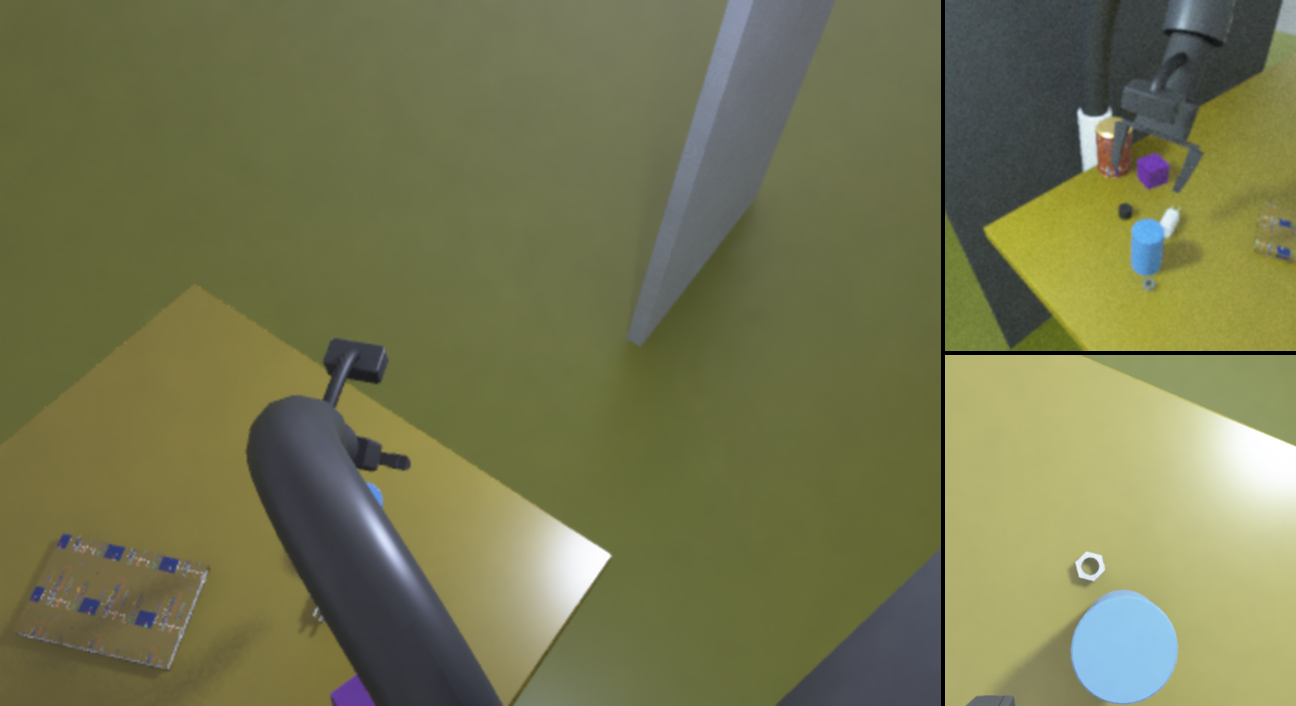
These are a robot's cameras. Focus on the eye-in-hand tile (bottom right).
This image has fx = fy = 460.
Estimate the camera's range to the spot at [1087, 514].

29.4 cm.

How far off is the nut located at [1083, 559] from whoever took this picture?

28.3 cm.

Distance of the cylinder located at [1123, 648] relative to the nut located at [1083, 559]?

8.6 cm.

what is distance of the spot at [1205, 552] to the camera

29.2 cm.

Check whether the distance from the camera to the cylinder located at [1123, 648] is below 8.6 cm.

No.

The spot at [1179, 508] is how far from the camera?

29.5 cm.

Depth estimate for the spot at [1238, 375], please.

124.3 cm.

